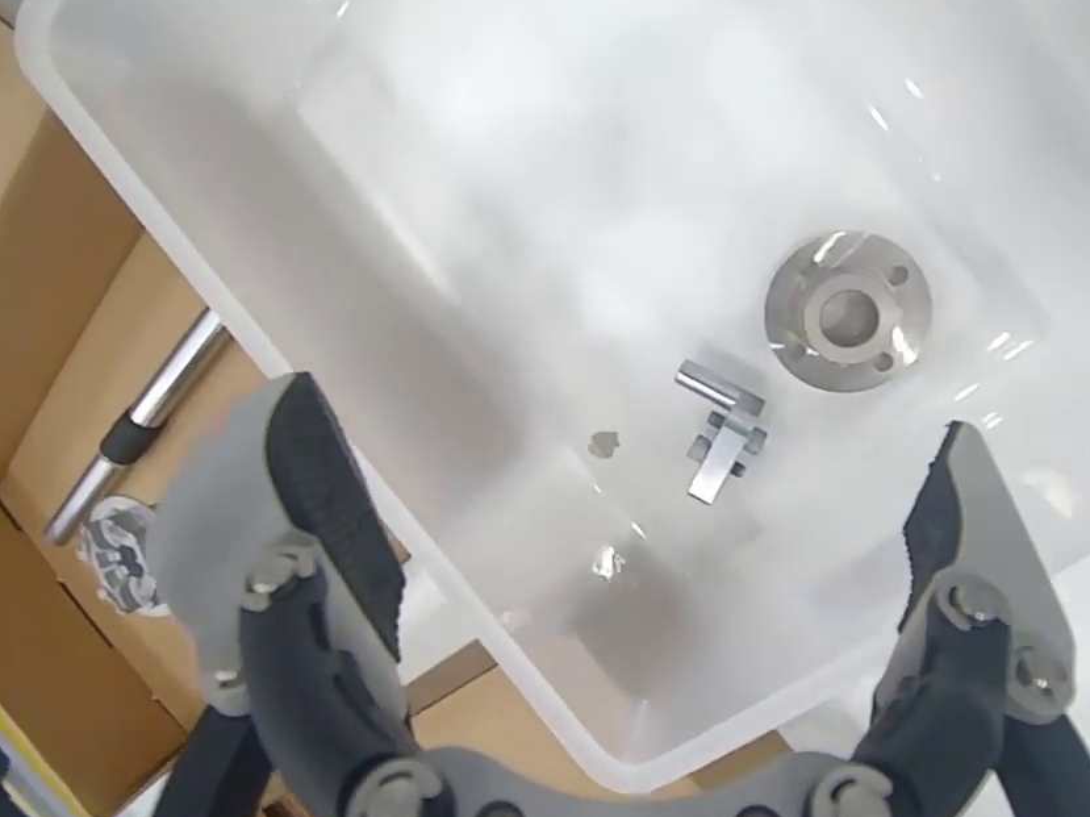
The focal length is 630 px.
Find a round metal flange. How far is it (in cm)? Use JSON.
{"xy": [851, 299], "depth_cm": 21.8}
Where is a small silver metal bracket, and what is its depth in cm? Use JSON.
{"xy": [734, 434], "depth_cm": 24.0}
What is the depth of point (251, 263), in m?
0.188
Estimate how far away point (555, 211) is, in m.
0.240
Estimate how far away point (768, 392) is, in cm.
23.6
